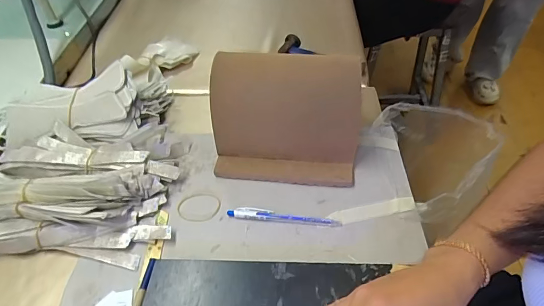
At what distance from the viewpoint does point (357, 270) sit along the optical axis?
0.384m

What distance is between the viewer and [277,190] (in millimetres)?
491

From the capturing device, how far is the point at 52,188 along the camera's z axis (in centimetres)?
46.0

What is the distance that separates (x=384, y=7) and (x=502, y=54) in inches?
29.80

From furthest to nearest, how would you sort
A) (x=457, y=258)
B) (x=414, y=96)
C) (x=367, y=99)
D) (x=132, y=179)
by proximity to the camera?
(x=414, y=96) → (x=367, y=99) → (x=132, y=179) → (x=457, y=258)

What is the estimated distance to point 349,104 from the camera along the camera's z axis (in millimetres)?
498

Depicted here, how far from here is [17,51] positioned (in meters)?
0.676

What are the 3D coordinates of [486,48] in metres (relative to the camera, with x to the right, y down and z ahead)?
(0.905, -0.438, 1.541)

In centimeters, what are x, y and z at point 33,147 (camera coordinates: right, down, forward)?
(-31.4, -0.7, 51.7)

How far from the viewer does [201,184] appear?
1.664 feet

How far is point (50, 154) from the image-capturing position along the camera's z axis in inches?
19.80

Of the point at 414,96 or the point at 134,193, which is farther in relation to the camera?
the point at 414,96

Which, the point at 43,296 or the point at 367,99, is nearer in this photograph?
the point at 43,296

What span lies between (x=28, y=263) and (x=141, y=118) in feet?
0.742

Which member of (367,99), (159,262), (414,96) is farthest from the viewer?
(414,96)

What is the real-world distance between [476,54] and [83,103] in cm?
159.9

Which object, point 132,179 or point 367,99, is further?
point 367,99

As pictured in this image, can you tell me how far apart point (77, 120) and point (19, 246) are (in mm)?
185

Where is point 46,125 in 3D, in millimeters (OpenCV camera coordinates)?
(-307, -36, 537)

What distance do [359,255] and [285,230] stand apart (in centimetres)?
9.1

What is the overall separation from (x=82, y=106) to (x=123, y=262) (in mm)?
240

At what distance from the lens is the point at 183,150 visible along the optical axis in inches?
21.26

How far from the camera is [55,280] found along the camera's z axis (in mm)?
428
